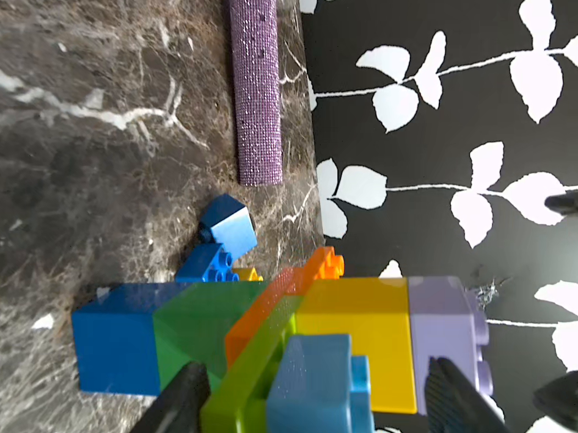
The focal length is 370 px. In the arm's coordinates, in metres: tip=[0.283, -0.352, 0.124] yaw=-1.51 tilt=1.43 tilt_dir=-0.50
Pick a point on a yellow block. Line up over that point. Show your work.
Yellow block: at (360, 308)
Going straight down, the gripper lands at: (312, 374)
Offset right in the image ~ 0.025 m
Offset up in the image ~ 0.019 m
Image right, in the arm's axes = (cos(yaw), sin(yaw)) = (cos(-1.51), sin(-1.51)) = (0.061, -0.998)
Image up, in the arm's axes = (-sin(yaw), cos(yaw)) = (0.998, 0.061)
Move = offset right * image right + offset up * image up = 0.025 * (0.061, -0.998) + 0.019 * (0.998, 0.061) = (0.020, -0.024) m
Target = tip + move = (0.283, -0.352) + (0.020, -0.024) = (0.303, -0.376) m
Length of the move = sqrt(0.020**2 + (-0.024)**2) = 0.031 m
Lined up already (within 0.02 m)? 0.031 >= 0.02, so no
